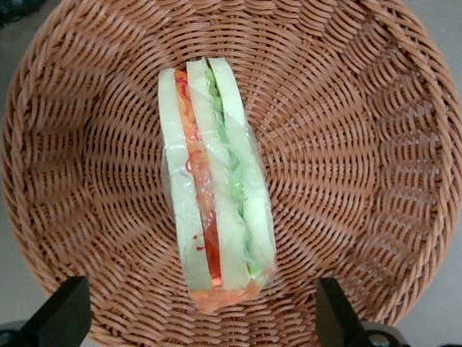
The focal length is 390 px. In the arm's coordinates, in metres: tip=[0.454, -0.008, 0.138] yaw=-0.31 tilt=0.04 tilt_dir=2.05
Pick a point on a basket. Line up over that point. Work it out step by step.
Basket: pixel (362, 115)
Where the gripper would land: (208, 273)
Offset right in the picture ~ 0.101 m
Offset up in the picture ~ 0.068 m
Picture right, in the arm's axes = (cos(yaw), sin(yaw)) = (cos(-0.31), sin(-0.31)) = (0.952, -0.305)
Picture up, in the arm's axes = (-sin(yaw), cos(yaw)) = (0.305, 0.952)
Move = offset right * picture right + offset up * picture up = 0.101 * (0.952, -0.305) + 0.068 * (0.305, 0.952) = (0.117, 0.034) m
Target = tip + move = (0.454, -0.008) + (0.117, 0.034) = (0.571, 0.026) m
Length of the move = sqrt(0.117**2 + 0.034**2) = 0.122 m
Lined up before the move (within 0.02 m)? 0.122 >= 0.02, so no
